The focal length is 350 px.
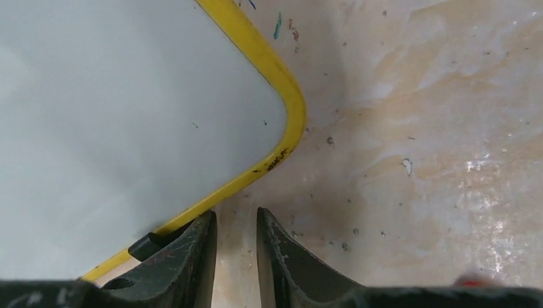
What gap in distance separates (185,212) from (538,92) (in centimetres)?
13.3

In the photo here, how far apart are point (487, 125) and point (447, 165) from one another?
1.9 centimetres

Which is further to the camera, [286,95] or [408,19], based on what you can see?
[408,19]

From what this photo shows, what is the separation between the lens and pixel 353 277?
0.14 m

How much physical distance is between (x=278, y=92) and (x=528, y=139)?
0.09 m

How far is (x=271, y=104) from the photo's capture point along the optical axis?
103 millimetres

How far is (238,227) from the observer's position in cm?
15.5

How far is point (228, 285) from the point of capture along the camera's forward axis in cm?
15.6

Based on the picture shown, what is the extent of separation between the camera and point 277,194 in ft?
0.49

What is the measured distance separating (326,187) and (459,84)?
0.06 metres

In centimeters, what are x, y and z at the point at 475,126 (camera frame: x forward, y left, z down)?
(12.8, -7.2, -1.0)

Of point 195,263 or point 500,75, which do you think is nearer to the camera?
point 195,263

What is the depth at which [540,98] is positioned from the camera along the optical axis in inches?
4.84

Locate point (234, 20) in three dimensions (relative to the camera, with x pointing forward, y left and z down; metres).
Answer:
(0.087, 0.009, -0.033)

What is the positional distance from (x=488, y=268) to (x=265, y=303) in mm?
80

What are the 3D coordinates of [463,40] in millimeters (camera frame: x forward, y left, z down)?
(130, -68, -40)

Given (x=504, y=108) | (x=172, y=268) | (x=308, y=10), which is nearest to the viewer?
(x=172, y=268)

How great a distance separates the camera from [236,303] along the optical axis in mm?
154

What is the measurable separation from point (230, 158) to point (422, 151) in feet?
0.24

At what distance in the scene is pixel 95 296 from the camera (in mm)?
35

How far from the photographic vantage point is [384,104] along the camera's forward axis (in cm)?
13.8

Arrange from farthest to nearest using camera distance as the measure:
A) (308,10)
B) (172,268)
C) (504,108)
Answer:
1. (308,10)
2. (504,108)
3. (172,268)

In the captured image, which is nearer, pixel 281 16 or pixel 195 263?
pixel 195 263
